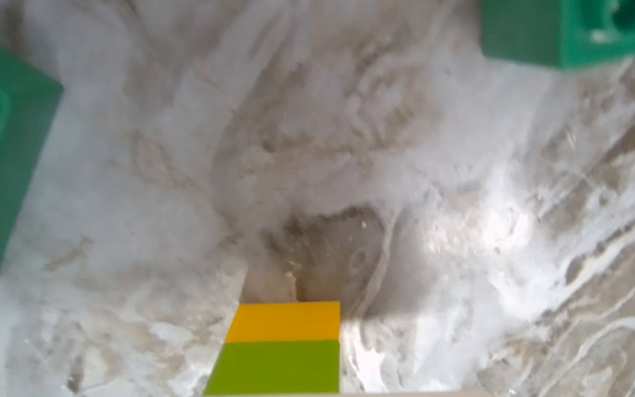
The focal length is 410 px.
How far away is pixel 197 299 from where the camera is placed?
12.6 centimetres

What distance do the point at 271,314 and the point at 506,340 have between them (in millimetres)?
77

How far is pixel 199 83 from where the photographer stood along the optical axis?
10.6 centimetres

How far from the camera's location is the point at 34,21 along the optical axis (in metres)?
0.103

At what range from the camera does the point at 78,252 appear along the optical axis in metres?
0.123

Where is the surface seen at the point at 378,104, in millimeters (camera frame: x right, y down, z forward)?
(16, -22, 106)

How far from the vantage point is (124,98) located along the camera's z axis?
0.108m

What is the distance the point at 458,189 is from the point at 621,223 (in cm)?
5.0

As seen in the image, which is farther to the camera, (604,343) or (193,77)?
(604,343)

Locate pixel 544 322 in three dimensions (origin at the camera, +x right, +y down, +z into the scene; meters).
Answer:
(0.073, 0.037, 0.125)

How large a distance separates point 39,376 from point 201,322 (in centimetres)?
6.0

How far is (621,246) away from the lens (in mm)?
115

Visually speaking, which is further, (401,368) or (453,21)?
(401,368)

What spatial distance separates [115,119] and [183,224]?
0.030m

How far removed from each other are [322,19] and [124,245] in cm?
7.9

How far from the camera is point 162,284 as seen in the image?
12.5 centimetres

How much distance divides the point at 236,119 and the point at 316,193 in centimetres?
2.7

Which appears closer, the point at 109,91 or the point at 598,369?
the point at 109,91

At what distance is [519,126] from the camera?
0.347ft

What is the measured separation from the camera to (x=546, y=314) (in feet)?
0.406

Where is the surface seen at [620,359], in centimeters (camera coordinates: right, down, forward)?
(10.3, 5.1, 12.8)
